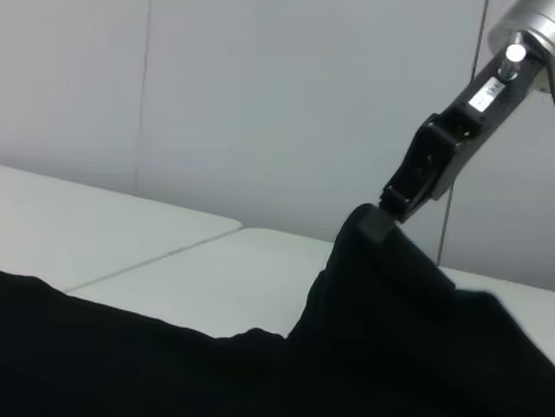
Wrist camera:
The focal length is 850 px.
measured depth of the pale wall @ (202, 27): 932 mm
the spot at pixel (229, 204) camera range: 959 mm
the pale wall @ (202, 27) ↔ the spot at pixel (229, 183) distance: 173 mm
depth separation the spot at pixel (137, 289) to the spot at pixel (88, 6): 307 mm
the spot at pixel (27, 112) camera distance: 1031 mm
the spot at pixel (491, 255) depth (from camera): 866 mm
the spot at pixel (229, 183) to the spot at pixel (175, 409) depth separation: 489 mm
